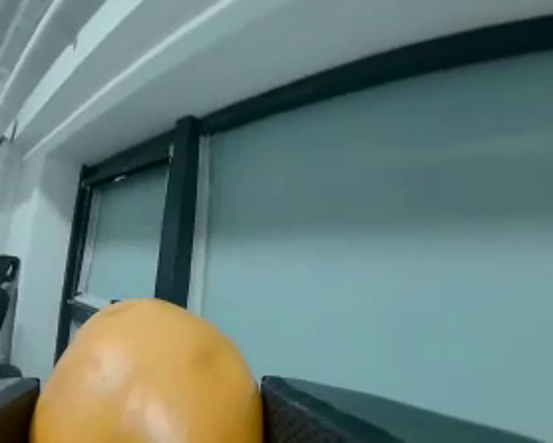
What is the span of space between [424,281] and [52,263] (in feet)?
5.920

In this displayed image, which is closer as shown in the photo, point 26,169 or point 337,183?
point 337,183

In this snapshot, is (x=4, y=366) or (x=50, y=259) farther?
(x=50, y=259)

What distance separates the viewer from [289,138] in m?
1.039

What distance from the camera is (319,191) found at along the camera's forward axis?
0.953 metres

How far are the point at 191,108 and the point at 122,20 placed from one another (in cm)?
42.8

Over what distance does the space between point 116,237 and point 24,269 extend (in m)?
0.621

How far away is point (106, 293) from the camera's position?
4.586ft

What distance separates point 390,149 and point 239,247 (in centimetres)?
55.6

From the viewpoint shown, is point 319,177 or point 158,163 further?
point 158,163

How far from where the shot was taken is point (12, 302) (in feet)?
4.083

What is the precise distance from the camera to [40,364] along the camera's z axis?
131.7 centimetres

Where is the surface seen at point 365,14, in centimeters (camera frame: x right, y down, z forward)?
(25.3, -50.1, 71.7)

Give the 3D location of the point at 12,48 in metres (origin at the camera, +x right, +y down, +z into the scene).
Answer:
(-2.212, -1.696, 1.811)

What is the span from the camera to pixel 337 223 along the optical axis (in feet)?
2.975

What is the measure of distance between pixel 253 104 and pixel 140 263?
2.824 feet

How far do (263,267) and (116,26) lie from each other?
103.2cm

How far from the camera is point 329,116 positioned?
98.0cm

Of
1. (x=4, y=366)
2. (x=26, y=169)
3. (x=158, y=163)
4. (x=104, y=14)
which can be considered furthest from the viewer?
(x=26, y=169)

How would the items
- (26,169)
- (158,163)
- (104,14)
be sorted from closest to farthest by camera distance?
(104,14), (158,163), (26,169)

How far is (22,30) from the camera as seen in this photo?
1.855 meters

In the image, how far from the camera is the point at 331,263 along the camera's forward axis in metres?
0.891

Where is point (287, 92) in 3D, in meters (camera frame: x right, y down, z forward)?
(0.054, -0.425, 1.006)
